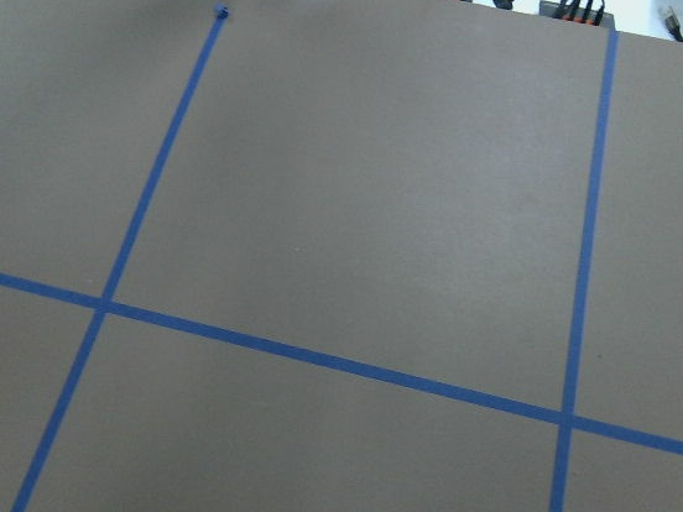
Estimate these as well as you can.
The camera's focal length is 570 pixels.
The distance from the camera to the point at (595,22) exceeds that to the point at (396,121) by 13.1cm.
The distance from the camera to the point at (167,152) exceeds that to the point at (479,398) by 7.9cm.
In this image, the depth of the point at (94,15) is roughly 59.8cm.
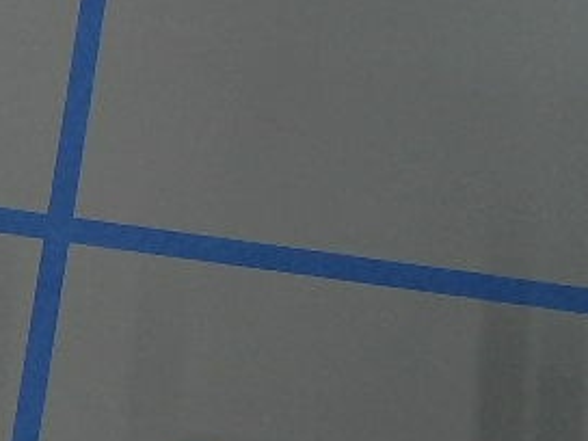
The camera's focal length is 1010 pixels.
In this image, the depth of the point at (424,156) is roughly 40.8cm.
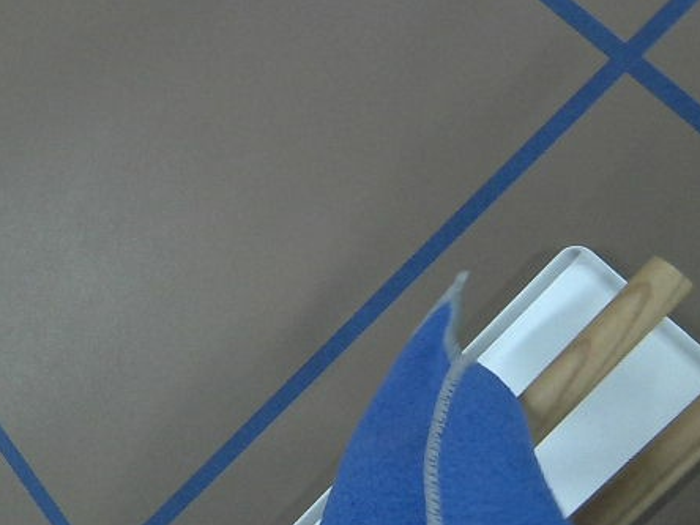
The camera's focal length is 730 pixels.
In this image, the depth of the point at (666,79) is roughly 35.7cm.
